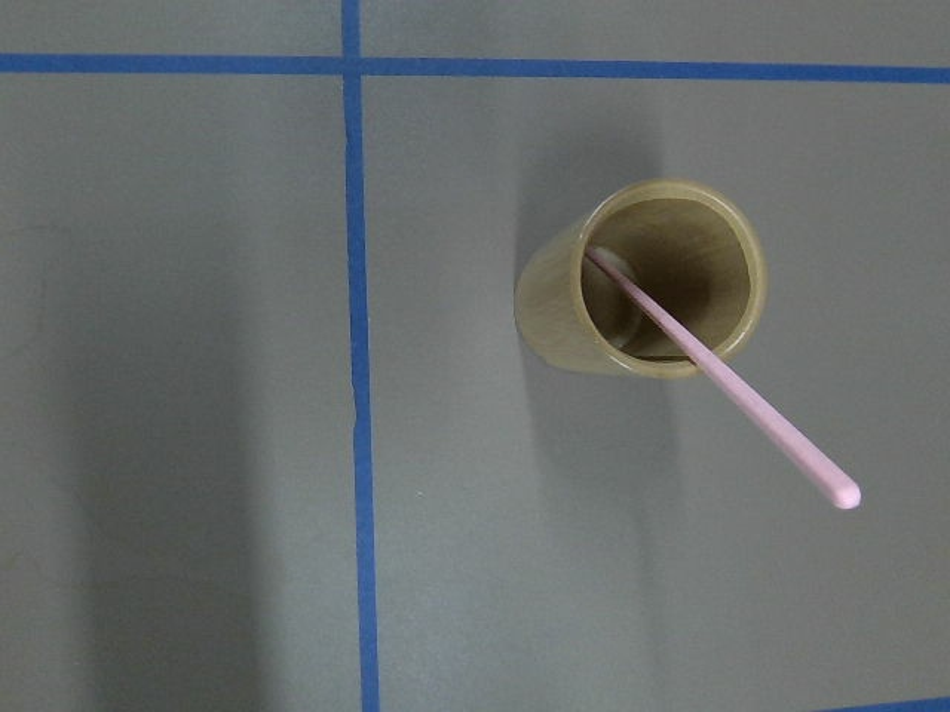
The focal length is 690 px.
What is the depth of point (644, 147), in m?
0.41
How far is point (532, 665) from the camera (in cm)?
40.2
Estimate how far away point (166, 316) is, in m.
0.38
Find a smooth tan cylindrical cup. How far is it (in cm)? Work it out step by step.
Pixel: (557, 304)
Endpoints: (635, 375), (646, 181)
Span in pixels = √((646 - 635)² + (375 - 181)²) = 194 px
True span ≈ 7.8 cm
Depth = focal length · true span / span in pixels = 690 · 7.8 / 194 = 27.7 cm
